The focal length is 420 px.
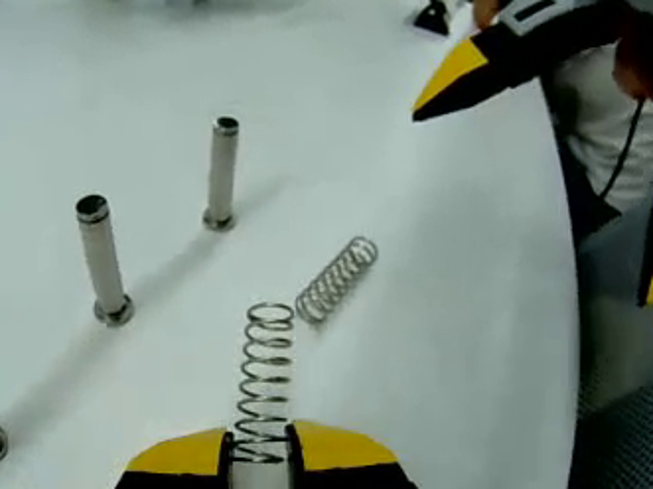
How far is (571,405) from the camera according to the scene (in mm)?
183

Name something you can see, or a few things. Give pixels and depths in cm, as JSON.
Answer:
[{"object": "spring", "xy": [267, 369], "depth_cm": 16.4}]

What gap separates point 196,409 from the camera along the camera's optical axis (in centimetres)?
14.4

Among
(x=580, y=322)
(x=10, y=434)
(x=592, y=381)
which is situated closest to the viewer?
(x=10, y=434)

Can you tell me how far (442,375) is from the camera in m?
0.18

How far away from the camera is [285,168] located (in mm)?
267

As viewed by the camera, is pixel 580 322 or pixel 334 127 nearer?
pixel 580 322

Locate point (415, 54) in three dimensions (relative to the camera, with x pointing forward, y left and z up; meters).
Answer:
(0.549, -0.136, 0.268)

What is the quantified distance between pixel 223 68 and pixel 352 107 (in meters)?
0.13

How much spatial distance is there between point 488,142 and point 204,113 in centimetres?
26.3

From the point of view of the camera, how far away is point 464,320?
20.9 centimetres

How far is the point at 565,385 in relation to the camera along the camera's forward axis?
19.1cm

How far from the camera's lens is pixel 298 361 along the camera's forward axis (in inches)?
6.72

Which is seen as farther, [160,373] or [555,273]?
[555,273]

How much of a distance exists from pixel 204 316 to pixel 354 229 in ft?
0.33

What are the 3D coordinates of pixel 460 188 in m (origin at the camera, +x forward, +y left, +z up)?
(0.301, -0.101, 0.041)

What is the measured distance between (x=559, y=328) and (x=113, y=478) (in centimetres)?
23.8

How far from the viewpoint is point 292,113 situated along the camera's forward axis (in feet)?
1.07
